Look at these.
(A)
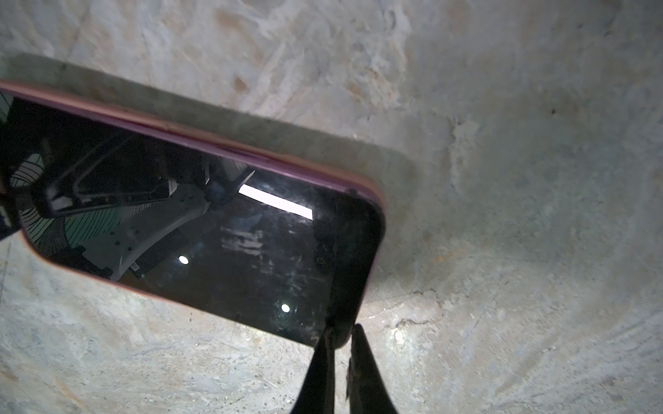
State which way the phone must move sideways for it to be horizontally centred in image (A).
right
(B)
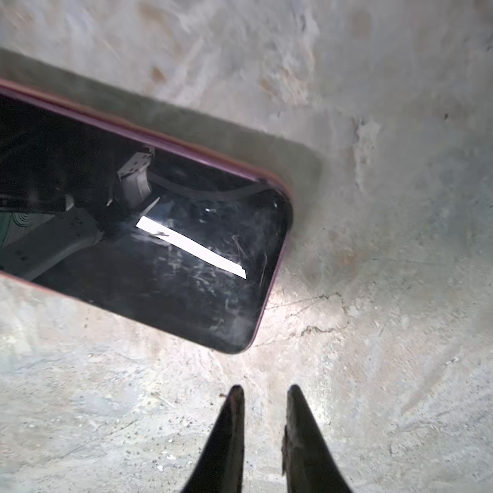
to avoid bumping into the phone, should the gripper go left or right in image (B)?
right
